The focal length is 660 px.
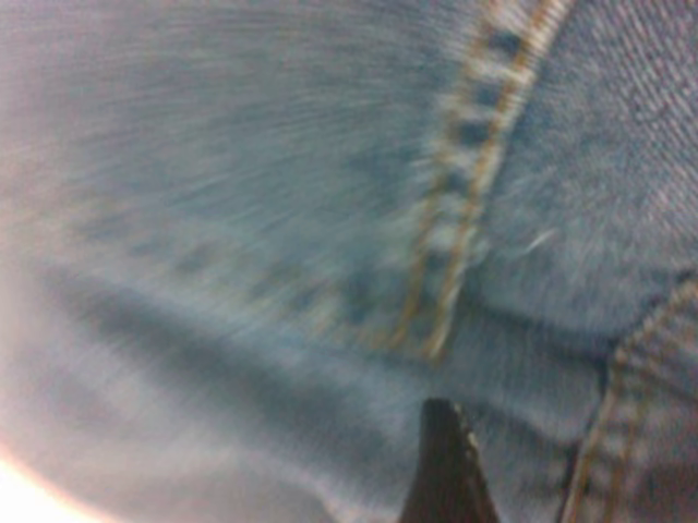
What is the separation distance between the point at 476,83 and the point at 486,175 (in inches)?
1.00

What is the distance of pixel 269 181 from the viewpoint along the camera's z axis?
0.651 ft

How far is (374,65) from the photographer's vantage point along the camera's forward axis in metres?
0.179

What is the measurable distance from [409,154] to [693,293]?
8.8 centimetres

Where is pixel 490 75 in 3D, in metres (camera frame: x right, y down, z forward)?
(0.038, -0.050, 0.174)

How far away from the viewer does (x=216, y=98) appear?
7.57 inches

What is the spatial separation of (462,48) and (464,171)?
0.107ft

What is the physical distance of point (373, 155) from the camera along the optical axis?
0.189 m

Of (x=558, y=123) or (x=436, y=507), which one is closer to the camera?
(x=436, y=507)

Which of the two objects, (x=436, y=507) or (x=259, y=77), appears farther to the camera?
(x=259, y=77)

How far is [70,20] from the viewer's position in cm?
19.3

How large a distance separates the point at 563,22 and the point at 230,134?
9.5 cm

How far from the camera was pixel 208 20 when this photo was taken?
184 mm

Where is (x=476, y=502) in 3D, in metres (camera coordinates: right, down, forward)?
(0.018, 0.031, 0.089)

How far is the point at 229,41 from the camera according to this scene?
0.608ft

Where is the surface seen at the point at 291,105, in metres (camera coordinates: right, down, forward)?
(-0.014, -0.046, 0.188)

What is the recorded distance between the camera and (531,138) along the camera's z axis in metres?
0.178

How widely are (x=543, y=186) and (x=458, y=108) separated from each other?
32 mm

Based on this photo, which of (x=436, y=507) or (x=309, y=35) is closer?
(x=436, y=507)

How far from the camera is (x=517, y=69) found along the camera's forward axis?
0.172m

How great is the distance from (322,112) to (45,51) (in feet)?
0.279
